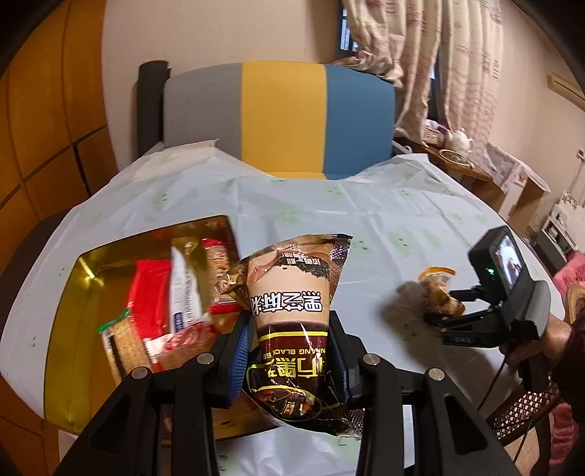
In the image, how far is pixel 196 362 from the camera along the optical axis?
7.2cm

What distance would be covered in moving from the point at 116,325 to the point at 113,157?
1398 mm

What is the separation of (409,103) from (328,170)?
2.065 feet

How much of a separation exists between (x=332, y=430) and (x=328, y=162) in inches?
41.57

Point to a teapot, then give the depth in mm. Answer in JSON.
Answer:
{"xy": [459, 141], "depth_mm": 847}

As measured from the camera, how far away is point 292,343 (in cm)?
8.9

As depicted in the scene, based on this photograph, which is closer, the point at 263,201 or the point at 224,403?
the point at 224,403

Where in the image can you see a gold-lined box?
[70, 293]

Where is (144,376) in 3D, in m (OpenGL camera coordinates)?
(-0.052, -0.044, -0.061)

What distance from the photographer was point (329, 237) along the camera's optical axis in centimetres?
13.2

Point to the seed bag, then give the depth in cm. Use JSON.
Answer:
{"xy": [437, 289], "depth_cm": 26.0}

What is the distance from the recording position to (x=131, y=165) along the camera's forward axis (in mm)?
659

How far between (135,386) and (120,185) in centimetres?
70.3

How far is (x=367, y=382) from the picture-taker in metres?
0.07

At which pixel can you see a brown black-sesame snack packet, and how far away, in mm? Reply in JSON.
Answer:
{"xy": [293, 293], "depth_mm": 102}

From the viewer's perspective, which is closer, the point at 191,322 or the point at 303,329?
the point at 303,329

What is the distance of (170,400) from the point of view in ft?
0.20

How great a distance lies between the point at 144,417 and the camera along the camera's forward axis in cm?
4.5

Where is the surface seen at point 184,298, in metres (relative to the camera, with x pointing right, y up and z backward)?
(-0.125, -0.051, -0.251)

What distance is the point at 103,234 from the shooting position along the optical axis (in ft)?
1.16

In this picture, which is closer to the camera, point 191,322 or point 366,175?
point 191,322
